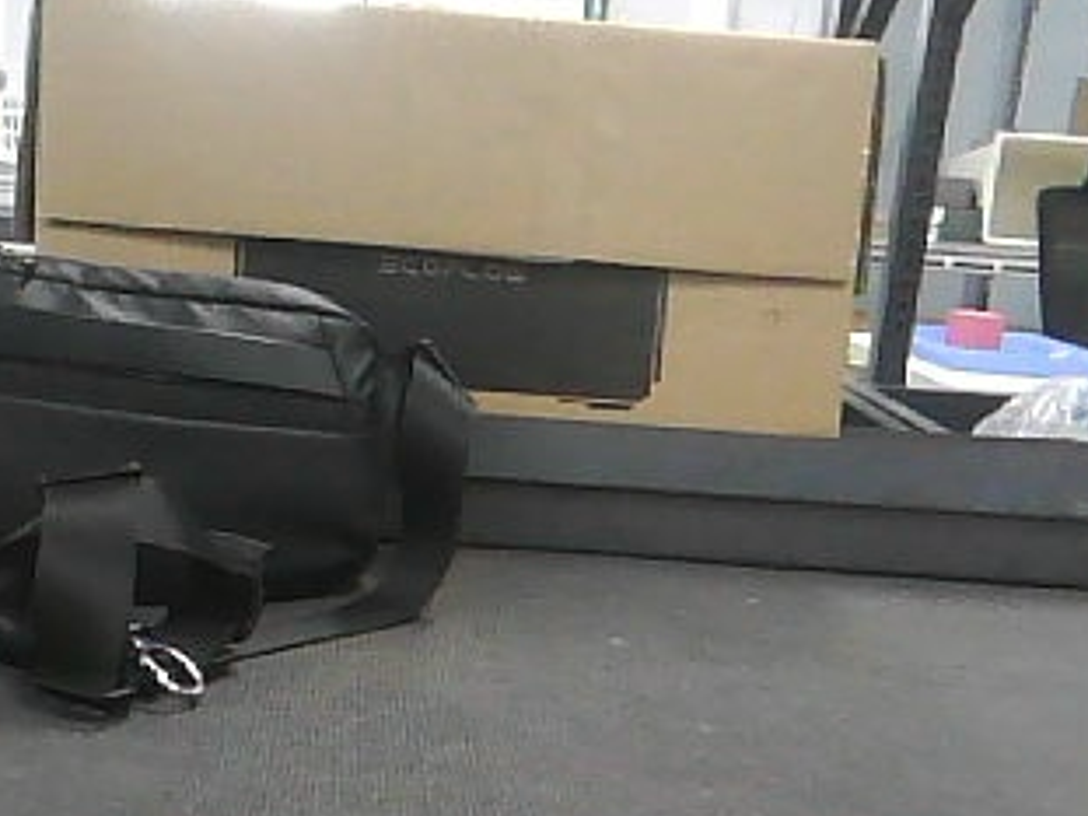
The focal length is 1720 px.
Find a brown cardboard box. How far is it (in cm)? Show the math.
Location: (610, 215)
Edge pixels: (22, 176), (859, 241)
Size in pixels = sqrt((859 - 22)^2 + (241 - 176)^2) = 840 px
Physical size: about 45.7 cm
Depth = focal length * physical size / size in pixels = 1720 * 45.7 / 840 = 93.6 cm
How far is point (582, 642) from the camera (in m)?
0.806
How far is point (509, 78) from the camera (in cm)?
91.8
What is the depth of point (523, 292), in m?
0.941
